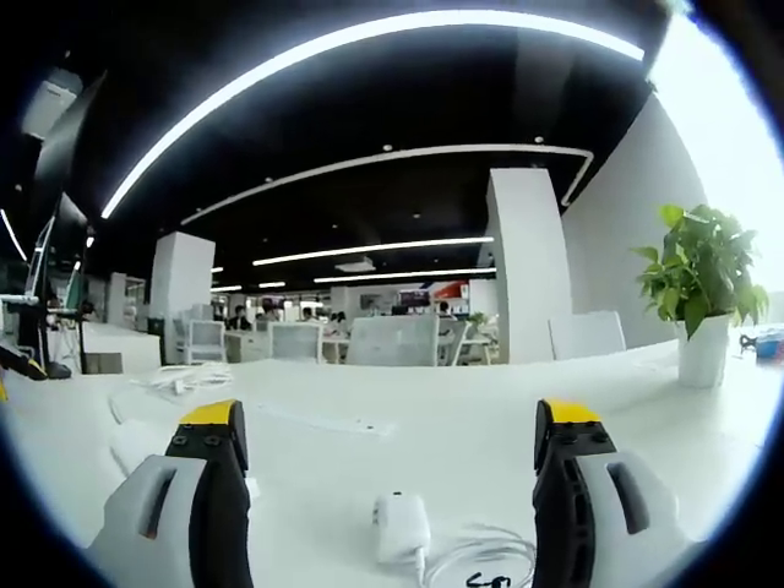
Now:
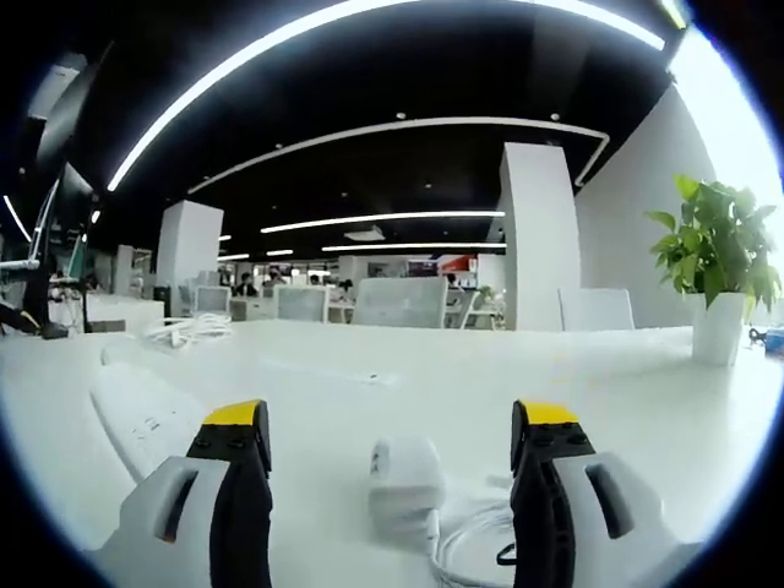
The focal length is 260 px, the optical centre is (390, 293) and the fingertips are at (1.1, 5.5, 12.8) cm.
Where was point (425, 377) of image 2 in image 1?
[418, 425]
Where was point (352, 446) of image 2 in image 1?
[354, 499]
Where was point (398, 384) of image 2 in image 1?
[394, 434]
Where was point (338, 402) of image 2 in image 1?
[339, 455]
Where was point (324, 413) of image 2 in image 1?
[327, 467]
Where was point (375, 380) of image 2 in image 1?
[371, 431]
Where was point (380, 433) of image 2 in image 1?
[378, 489]
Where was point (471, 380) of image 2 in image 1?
[461, 425]
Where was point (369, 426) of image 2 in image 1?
[367, 482]
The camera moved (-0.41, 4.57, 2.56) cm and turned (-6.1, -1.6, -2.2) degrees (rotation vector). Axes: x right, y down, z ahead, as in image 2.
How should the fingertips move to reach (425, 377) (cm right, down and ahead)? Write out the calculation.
In image 1: (418, 425)
Lens distortion: too large to triangulate
Depth ≈ 35.7 cm
Right of the camera ≈ 5.1 cm
Down from the camera ≈ 12.1 cm
From the fingertips = (right, down, depth) − fingertips = (5.1, 12.1, 35.7) − (1.1, 5.5, 12.8) = (4.0, 6.6, 22.9) cm
If I closed now, would that point be between the fingertips? no
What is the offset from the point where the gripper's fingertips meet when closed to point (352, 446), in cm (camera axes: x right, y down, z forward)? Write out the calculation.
In image 1: (354, 499)
Lens distortion: too large to triangulate
Depth ≈ 17.6 cm
Right of the camera ≈ -3.0 cm
Down from the camera ≈ 11.9 cm
From the fingertips = (right, down, depth) − fingertips = (-3.0, 11.9, 17.6) − (1.1, 5.5, 12.8) = (-4.1, 6.4, 4.8) cm
If I closed now, would that point be between the fingertips? no
